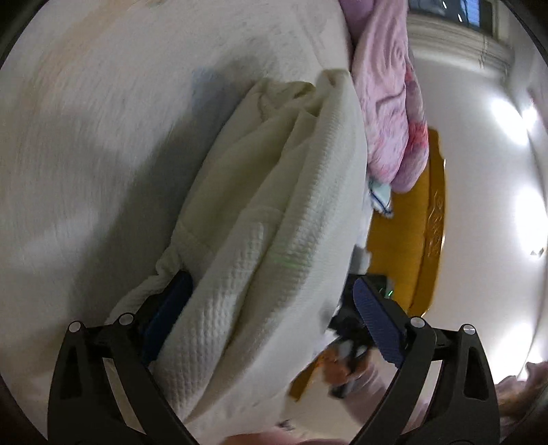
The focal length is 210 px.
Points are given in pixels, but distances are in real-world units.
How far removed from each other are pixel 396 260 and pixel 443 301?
0.546 metres

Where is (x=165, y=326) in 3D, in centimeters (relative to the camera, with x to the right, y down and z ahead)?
(-4.3, 4.1, 6.7)

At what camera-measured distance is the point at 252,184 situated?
0.104 metres

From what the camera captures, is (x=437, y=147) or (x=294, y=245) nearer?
(x=294, y=245)

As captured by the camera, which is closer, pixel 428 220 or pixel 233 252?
pixel 233 252

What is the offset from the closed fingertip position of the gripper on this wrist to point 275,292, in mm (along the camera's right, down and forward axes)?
(1, -9, -57)

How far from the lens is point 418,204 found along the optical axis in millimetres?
1283

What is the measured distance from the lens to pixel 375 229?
4.382 feet

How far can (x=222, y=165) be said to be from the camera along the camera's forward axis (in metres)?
0.101

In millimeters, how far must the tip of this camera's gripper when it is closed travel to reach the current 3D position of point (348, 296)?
272

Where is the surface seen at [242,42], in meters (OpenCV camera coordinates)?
(-0.023, -0.127, 0.107)

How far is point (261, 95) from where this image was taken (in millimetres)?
127

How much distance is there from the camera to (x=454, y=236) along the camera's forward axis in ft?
3.884

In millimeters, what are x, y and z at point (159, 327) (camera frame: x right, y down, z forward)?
(-43, 40, 63)

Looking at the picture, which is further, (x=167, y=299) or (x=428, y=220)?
(x=428, y=220)

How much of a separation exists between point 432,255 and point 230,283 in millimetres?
1605

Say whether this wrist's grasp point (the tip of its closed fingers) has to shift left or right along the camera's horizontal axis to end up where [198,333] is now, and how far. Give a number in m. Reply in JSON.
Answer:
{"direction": "left", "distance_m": 0.025}

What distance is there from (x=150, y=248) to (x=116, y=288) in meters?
0.028

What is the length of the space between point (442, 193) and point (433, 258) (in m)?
0.519

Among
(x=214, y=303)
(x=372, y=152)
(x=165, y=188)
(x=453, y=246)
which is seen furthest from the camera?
(x=453, y=246)

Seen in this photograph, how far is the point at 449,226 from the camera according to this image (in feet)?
4.010

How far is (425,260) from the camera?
46.62 inches

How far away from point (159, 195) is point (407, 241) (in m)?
1.526

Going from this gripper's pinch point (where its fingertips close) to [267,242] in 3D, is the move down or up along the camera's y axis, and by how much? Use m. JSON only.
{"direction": "up", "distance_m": 0.027}

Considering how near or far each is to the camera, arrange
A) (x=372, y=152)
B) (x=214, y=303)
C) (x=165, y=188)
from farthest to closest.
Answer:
(x=372, y=152) → (x=165, y=188) → (x=214, y=303)

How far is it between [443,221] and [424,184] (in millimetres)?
322

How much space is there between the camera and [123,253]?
0.080 m
